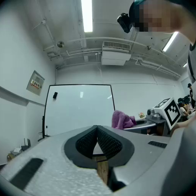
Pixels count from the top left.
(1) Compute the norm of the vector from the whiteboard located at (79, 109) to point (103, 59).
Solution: 1.75 meters
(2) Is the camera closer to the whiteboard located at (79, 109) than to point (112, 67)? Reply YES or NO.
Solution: YES
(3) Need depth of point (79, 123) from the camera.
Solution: 0.80 meters
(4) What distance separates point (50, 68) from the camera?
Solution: 1.52 meters
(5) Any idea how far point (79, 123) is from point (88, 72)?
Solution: 1.76 meters
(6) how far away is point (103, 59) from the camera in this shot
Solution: 1.71 meters
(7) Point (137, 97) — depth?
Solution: 1.80 meters
